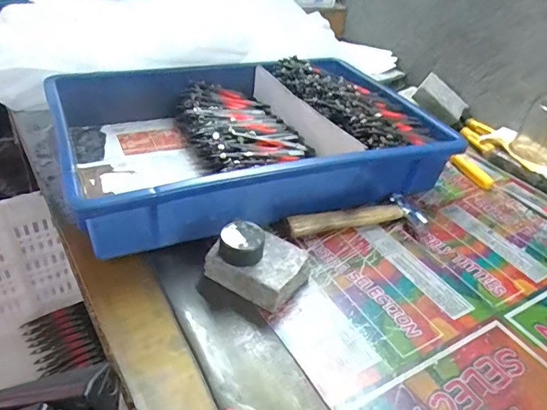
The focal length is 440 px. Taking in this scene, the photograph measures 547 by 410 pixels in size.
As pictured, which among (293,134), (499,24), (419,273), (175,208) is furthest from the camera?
(499,24)

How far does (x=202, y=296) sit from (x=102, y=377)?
0.449 ft

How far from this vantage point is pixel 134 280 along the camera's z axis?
37.5 centimetres

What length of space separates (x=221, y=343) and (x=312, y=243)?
151 millimetres

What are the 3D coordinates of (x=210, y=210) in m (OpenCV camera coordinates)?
(-0.058, 0.005, 0.398)

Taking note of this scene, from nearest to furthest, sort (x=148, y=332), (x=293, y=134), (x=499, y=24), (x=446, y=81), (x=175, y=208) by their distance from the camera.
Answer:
(x=148, y=332) → (x=175, y=208) → (x=293, y=134) → (x=499, y=24) → (x=446, y=81)

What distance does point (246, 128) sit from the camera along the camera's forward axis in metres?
0.52

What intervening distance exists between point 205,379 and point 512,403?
224 millimetres

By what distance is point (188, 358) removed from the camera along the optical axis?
0.32 m

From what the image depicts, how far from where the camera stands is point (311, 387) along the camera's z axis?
12.57 inches

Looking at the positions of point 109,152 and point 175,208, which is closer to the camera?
point 175,208

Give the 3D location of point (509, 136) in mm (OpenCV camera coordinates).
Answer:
(341, -100, 645)

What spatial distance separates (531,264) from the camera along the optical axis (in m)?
0.46

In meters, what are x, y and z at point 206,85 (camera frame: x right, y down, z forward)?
(-0.090, -0.159, 0.580)

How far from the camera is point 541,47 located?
0.61 meters

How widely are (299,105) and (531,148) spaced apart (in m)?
0.32

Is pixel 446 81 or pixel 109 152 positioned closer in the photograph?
pixel 109 152

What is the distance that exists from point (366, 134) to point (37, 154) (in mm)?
383

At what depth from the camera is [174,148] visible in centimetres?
54.2

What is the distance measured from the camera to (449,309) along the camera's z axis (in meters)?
0.39

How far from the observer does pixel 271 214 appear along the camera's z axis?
0.45m

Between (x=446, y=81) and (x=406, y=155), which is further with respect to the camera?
(x=446, y=81)

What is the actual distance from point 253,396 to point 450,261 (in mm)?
251
